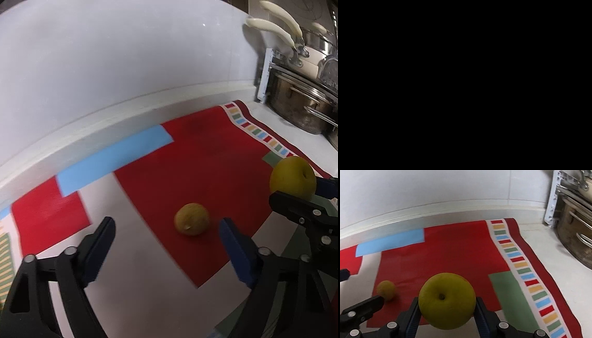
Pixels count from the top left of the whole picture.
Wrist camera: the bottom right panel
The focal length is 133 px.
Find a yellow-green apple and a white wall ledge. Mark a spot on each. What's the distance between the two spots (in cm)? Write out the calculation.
Yellow-green apple: at (446, 300), depth ≈ 9.1 cm
White wall ledge: at (402, 215), depth ≈ 25.3 cm
Gap across the image ≈ 15.8 cm
Depth gap = 25.3 - 9.1 = 16.2 cm
Straight-line distance = √(gap across the image² + depth gap²) = √(15.8² + 16.2²) = 22.6 cm
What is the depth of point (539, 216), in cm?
28.3
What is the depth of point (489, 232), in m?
0.248
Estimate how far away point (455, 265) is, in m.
0.203
